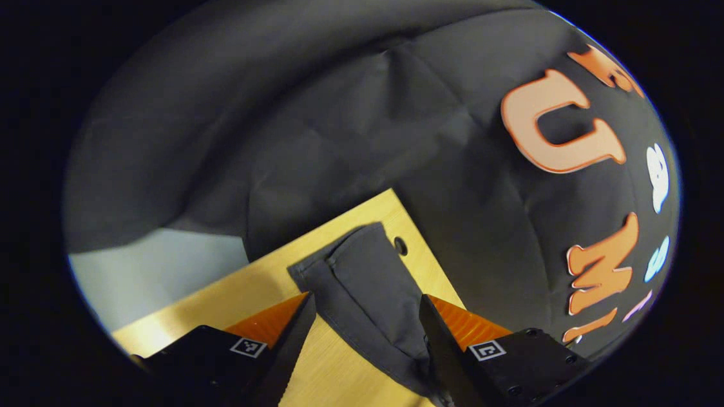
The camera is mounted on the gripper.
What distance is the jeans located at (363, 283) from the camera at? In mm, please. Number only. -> 346
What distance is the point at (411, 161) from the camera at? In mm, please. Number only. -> 606
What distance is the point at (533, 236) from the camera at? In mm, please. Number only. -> 427
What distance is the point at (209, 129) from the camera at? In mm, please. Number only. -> 331
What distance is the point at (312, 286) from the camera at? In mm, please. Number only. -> 273
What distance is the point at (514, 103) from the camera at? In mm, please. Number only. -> 383
